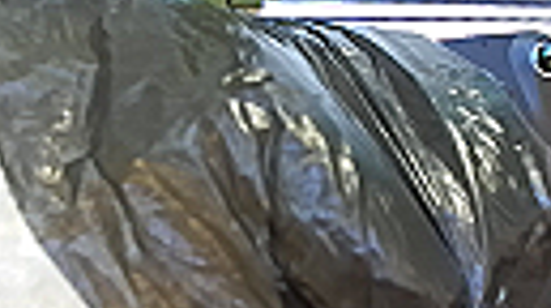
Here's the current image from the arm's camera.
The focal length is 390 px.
<question>Tell which is farther away: pixel x=348, y=49 or the bag at pixel x=266, y=164. Tell me briefly.</question>
<answer>Pixel x=348, y=49 is more distant.</answer>
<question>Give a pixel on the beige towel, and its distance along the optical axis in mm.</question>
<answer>I'd need a view that shows the beige towel, and this one doesn't.</answer>
